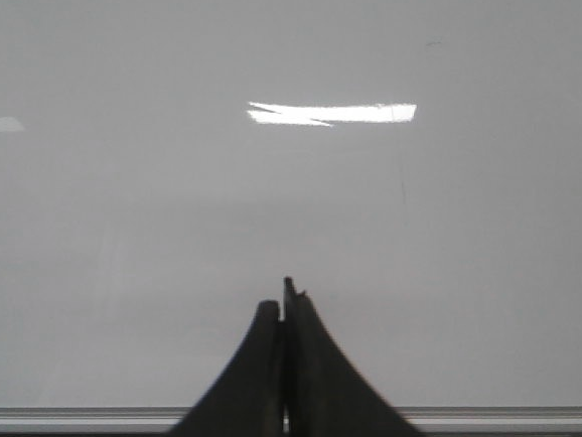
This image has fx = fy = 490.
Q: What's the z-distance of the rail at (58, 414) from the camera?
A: 36 centimetres
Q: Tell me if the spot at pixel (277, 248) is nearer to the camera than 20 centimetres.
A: no
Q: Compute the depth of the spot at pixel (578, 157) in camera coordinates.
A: 33 centimetres
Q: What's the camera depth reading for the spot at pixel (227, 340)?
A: 35 centimetres
